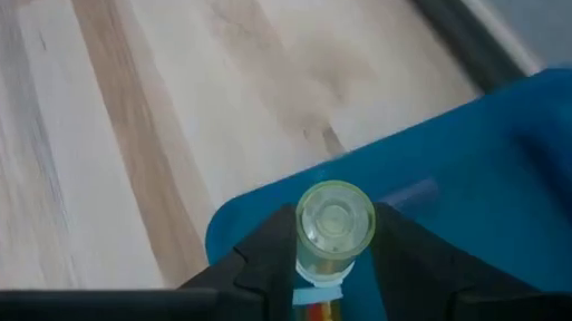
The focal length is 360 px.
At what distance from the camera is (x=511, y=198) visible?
0.20 meters

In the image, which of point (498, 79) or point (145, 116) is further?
point (145, 116)

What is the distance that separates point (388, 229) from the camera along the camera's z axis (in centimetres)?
8.7

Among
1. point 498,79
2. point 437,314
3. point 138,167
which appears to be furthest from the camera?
point 138,167

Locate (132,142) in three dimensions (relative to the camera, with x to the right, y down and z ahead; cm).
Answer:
(-10.2, -1.2, 24.3)

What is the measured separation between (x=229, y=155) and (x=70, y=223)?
0.11m

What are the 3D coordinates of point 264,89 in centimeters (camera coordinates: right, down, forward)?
(-1.4, -4.8, 24.5)

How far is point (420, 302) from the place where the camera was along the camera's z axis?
0.229 ft

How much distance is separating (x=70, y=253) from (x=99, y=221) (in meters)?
0.03

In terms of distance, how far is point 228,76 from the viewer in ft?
0.82

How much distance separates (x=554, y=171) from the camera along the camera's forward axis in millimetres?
193

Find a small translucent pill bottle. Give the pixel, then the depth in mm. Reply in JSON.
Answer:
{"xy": [333, 223], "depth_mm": 96}

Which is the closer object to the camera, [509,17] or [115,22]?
[509,17]

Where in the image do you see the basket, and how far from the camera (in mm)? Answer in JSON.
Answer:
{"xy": [476, 185], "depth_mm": 206}

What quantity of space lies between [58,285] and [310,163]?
167 millimetres

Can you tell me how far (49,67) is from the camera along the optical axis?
271mm

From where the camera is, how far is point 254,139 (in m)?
0.23

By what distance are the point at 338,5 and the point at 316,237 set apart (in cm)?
21.5

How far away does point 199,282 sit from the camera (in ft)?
0.20
